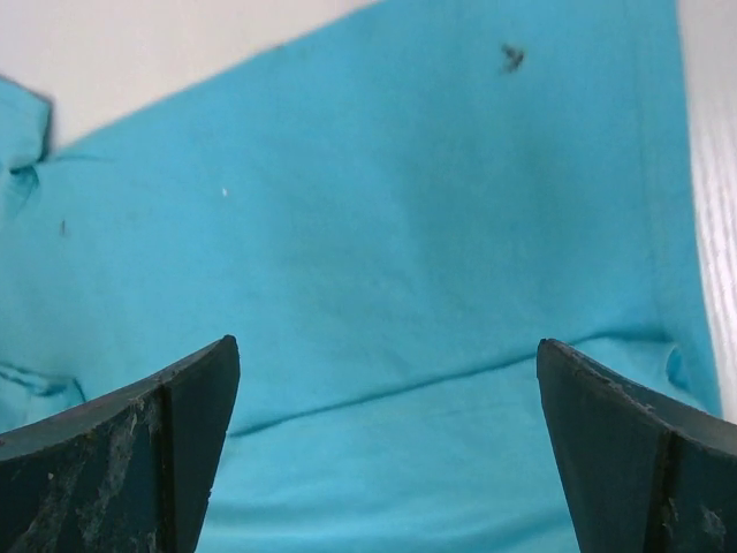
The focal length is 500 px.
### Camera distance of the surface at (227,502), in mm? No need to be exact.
344 millimetres

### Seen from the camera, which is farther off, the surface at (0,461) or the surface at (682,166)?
the surface at (682,166)

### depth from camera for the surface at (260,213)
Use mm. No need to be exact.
290 millimetres

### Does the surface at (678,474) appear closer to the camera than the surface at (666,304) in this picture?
yep

